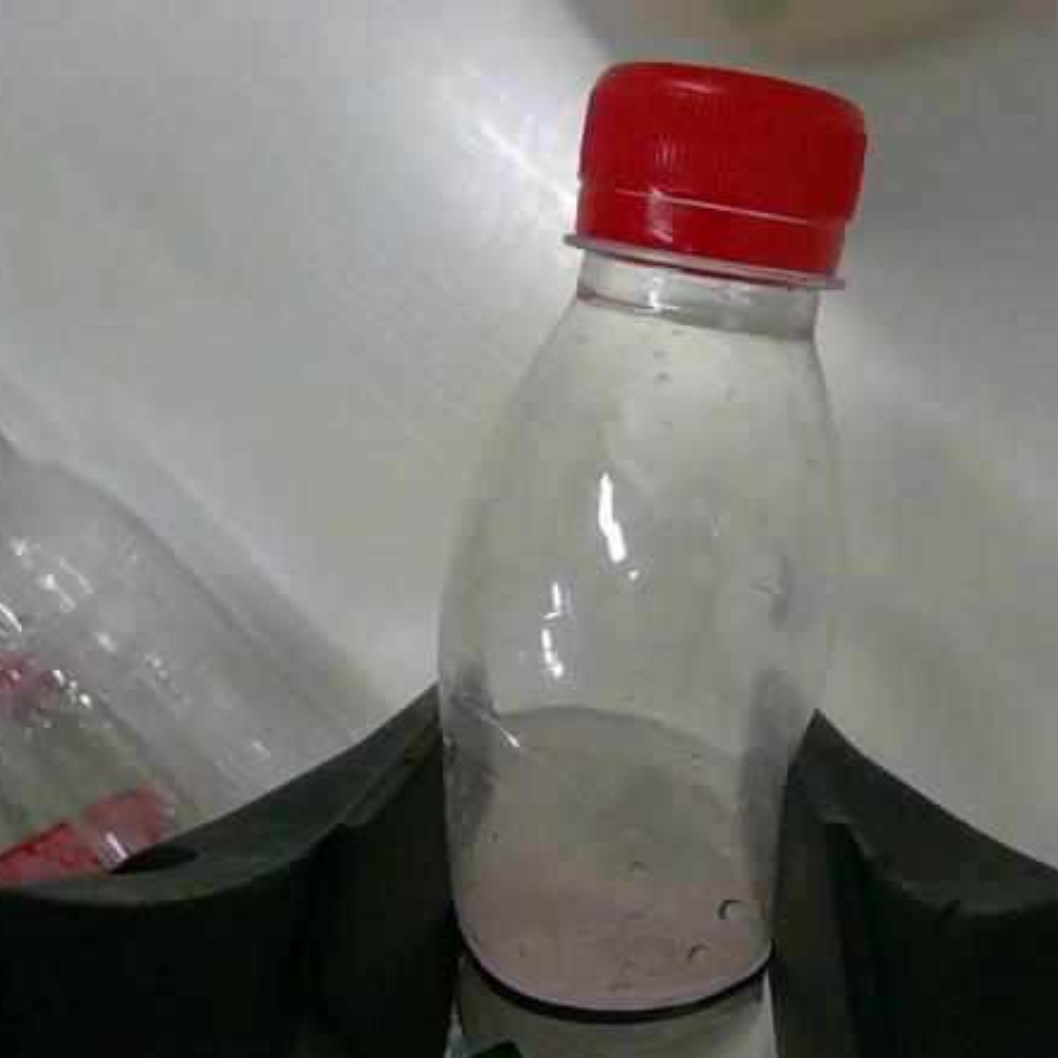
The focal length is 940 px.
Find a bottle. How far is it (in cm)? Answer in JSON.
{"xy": [642, 592], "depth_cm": 10.1}
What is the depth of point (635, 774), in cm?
10.3
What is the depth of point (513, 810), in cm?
10.4
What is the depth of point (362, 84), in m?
0.27
